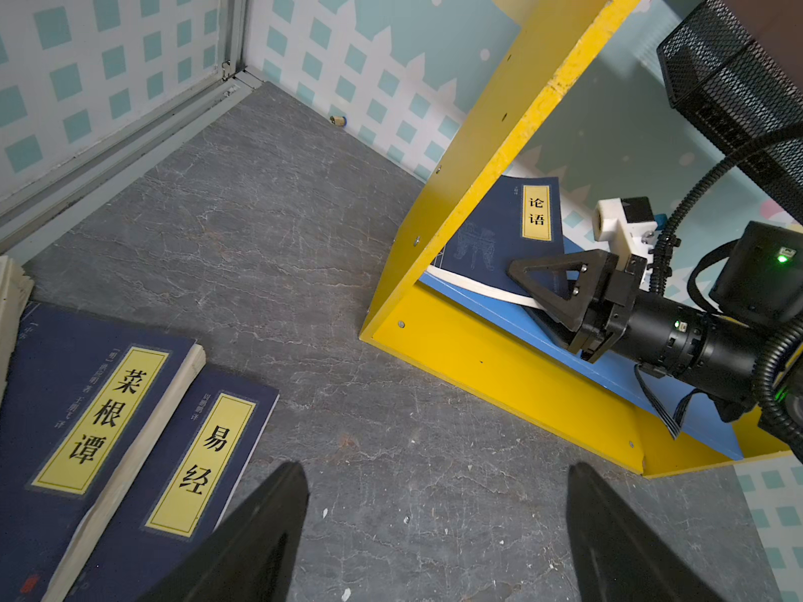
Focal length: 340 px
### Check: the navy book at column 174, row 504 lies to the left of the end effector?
yes

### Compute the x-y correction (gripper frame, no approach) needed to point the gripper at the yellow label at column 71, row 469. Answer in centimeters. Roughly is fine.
23 centimeters to the left / 10 centimeters down

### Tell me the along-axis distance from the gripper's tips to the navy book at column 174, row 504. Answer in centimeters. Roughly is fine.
9 centimeters

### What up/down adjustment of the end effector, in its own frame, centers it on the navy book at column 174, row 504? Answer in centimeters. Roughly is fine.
15 centimeters down

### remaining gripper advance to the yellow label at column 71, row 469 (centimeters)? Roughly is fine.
9 centimeters

